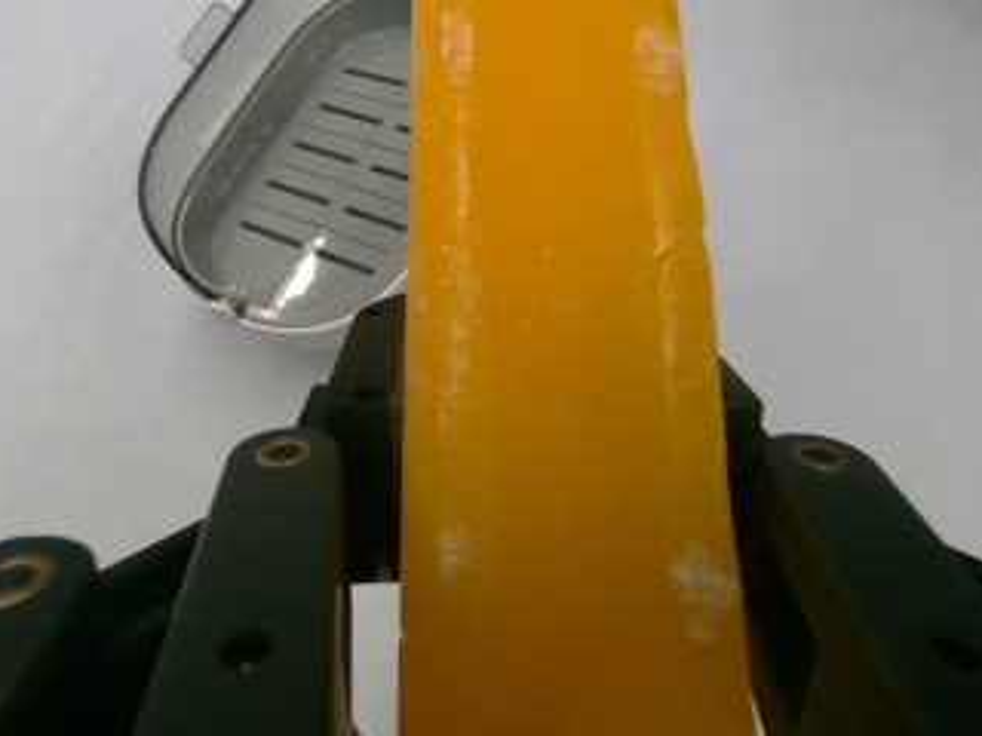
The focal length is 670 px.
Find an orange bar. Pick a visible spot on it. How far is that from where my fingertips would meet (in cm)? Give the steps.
Where the fingertips would meet: pixel (529, 380), depth ≈ 11.2 cm
Orange bar: pixel (575, 633), depth ≈ 6.7 cm
Ahead = object depth - fingertip depth = 6.7 - 11.2 = -4.5 cm
Right of the fingertips ≈ 0.1 cm
Down from the fingertips ≈ 2.5 cm
Straight-line distance = sqrt(ahead^2 + right^2 + down^2) = sqrt((-4.5)^2 + 0.1^2 + 2.5^2) = 5.1 cm
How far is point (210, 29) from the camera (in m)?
0.187
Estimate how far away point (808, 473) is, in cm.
7.3
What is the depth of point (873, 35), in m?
0.270
